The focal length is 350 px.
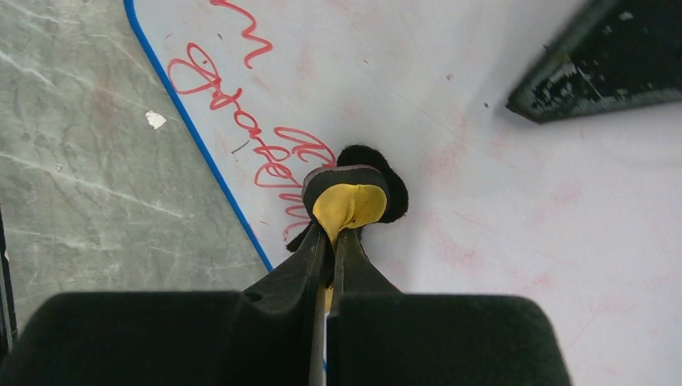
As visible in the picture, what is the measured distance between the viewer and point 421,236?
15.2cm

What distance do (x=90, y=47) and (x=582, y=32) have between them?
21.2 cm

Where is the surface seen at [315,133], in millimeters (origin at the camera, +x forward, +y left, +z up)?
(142, 13, 23)

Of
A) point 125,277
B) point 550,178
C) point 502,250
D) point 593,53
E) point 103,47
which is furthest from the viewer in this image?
point 125,277

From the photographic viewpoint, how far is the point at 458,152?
0.404 ft

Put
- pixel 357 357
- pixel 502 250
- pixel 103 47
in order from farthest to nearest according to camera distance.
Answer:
pixel 103 47 → pixel 502 250 → pixel 357 357

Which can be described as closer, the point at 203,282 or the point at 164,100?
the point at 164,100

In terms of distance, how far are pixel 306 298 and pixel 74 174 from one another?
182 millimetres

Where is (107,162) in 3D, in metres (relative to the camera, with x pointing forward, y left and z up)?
(0.191, 0.132, 0.016)

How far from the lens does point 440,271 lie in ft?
0.52

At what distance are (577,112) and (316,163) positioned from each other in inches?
3.82

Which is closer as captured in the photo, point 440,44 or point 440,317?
point 440,317

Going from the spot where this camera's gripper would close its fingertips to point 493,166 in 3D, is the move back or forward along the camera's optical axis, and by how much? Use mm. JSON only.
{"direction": "back", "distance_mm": 26}

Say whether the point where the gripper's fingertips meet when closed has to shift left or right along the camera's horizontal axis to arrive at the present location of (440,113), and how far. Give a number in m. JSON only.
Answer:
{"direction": "right", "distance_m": 0.037}

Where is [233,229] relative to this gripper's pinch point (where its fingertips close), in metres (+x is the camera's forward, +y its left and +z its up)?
(0.075, 0.068, -0.006)

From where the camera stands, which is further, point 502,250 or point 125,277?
point 125,277

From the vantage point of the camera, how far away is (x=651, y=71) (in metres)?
0.08

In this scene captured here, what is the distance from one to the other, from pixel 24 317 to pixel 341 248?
0.676 feet

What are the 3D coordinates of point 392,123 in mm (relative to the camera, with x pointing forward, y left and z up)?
(124, -16, 24)

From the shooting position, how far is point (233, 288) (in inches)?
9.22

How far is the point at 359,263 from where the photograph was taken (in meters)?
0.10

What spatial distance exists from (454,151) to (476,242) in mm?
45

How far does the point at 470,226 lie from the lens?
143 millimetres

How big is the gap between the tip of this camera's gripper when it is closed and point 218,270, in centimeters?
11.6

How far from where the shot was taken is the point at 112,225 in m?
0.20

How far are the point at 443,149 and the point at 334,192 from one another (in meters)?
0.04

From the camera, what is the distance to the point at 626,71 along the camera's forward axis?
0.09 meters
